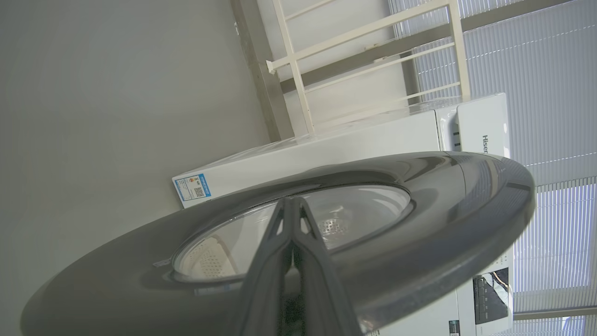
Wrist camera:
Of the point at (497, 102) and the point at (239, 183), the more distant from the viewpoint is the point at (239, 183).
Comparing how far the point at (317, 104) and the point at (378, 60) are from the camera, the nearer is the point at (378, 60).
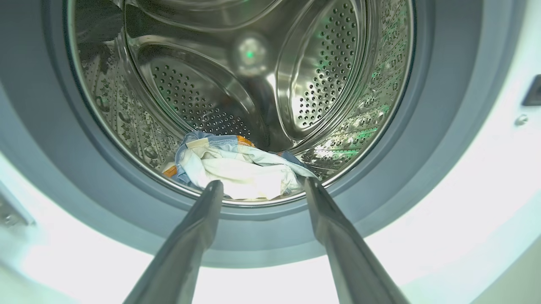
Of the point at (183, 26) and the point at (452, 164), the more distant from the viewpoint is the point at (183, 26).
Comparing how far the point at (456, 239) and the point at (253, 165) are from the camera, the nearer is the point at (456, 239).
